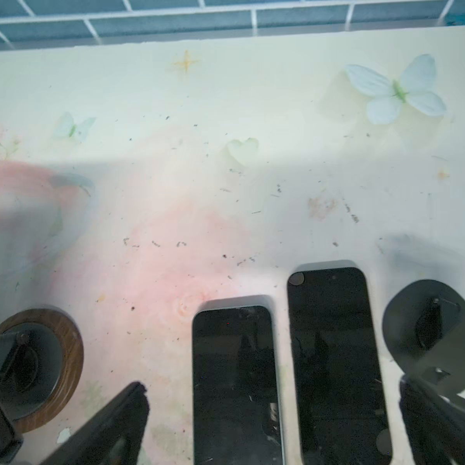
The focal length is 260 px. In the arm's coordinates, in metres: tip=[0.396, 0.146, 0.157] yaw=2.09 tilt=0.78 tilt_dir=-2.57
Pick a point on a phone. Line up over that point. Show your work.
Phone: at (342, 417)
Going straight down, the gripper lands at: (276, 359)
Offset right in the image ≈ 0.053 m
Offset up in the image ≈ -0.041 m
Image right, in the arm's axes = (cos(yaw), sin(yaw)) = (cos(2.09), sin(2.09)) = (-0.496, 0.868)
Image up, in the arm's axes = (-sin(yaw), cos(yaw)) = (-0.868, -0.496)
Move = offset right × image right + offset up × image up = 0.053 × (-0.496, 0.868) + (-0.041) × (-0.868, -0.496) = (0.009, 0.066) m
Target = tip + move = (0.396, 0.146) + (0.009, 0.066) = (0.405, 0.212) m
Distance to move = √(0.009² + 0.066²) = 0.067 m
Lined up already (within 0.02 m)? 0.067 ≥ 0.02, so no
